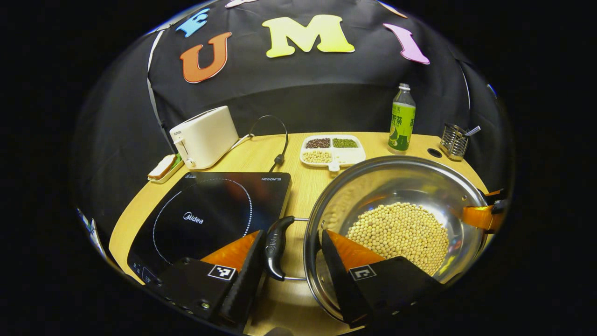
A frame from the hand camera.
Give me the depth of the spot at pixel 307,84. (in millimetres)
approx. 453 millimetres

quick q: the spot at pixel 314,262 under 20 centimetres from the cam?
yes

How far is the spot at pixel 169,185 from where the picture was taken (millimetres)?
approx. 327 millimetres

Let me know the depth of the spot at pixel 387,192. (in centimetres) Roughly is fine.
approx. 19 centimetres

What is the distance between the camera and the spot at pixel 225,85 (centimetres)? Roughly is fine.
approx. 45 centimetres

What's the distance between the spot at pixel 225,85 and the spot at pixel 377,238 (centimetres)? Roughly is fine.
approx. 69 centimetres

